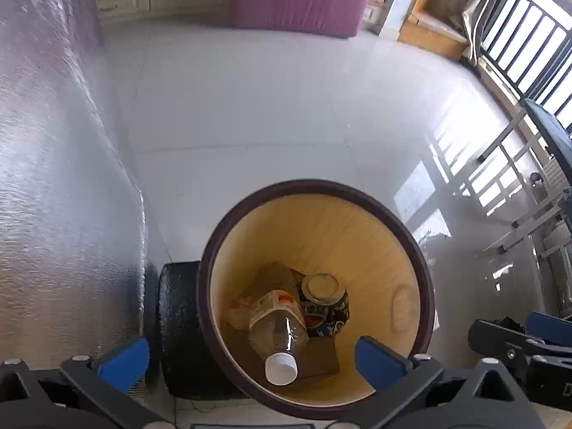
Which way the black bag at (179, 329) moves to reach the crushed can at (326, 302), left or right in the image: right.
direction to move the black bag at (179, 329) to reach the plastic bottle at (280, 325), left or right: right
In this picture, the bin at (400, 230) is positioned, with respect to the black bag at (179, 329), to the right.
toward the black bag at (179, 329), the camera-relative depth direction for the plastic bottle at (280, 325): farther
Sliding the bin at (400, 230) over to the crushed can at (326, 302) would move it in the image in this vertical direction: down.
